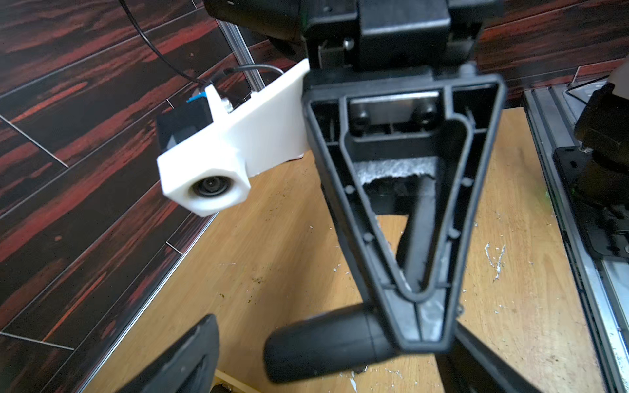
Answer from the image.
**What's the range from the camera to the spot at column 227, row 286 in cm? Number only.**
43.2

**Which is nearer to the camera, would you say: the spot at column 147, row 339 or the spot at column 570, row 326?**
spot at column 570, row 326

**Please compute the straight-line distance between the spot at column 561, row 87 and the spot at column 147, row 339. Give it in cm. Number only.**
96.1

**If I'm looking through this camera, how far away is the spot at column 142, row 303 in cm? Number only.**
50.0

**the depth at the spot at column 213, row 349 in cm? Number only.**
9.5

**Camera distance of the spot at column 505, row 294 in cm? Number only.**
27.8

